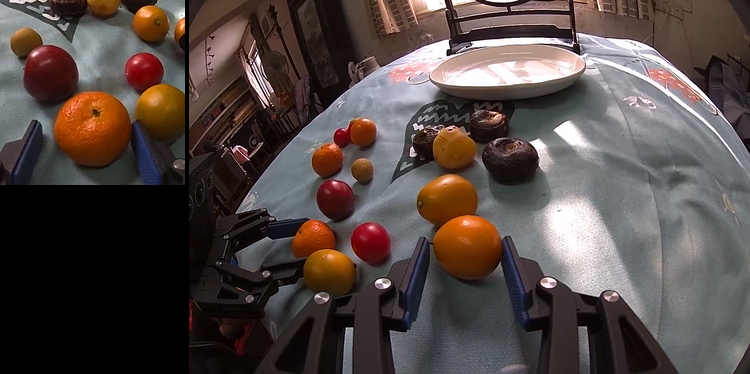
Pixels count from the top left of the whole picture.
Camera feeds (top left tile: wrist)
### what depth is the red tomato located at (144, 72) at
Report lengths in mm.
Approx. 149 mm.

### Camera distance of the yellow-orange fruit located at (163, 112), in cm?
Approx. 11.1 cm.

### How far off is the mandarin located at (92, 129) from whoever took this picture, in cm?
Approx. 10.3 cm.

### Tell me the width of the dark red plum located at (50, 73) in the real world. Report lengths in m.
Approx. 0.037 m.

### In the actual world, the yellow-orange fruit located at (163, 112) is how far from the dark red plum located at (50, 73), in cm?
Approx. 7.2 cm.

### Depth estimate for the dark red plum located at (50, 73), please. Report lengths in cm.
Approx. 12.9 cm.

